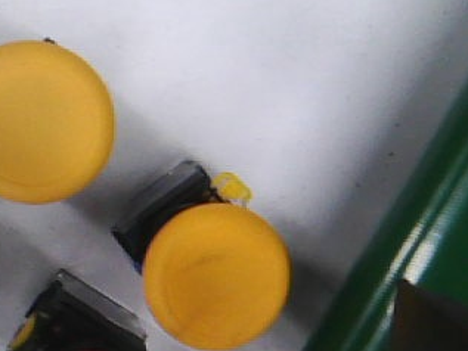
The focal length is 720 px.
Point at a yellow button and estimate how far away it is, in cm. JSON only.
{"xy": [33, 126], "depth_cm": 16.9}
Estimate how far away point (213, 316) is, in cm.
18.5
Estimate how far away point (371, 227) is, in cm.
27.1
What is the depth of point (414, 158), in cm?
27.0
